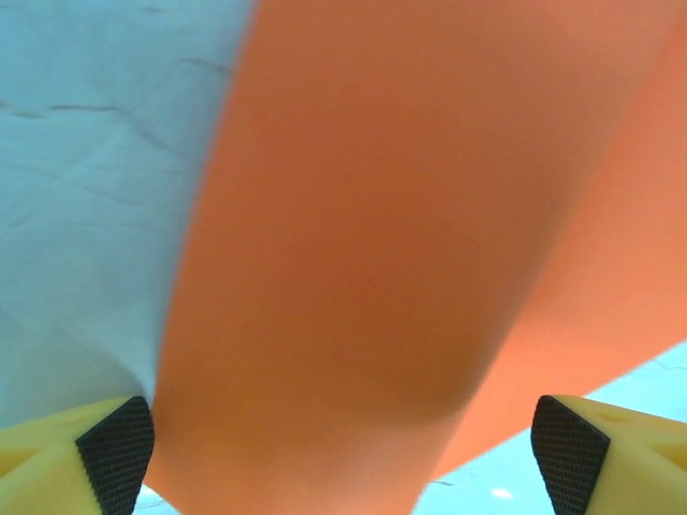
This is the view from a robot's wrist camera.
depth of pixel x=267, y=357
0.094 m.
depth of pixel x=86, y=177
0.076 m.
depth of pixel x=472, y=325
0.105 m.
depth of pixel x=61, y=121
0.072 m.
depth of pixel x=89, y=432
0.073 m.
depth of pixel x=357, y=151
0.086 m.
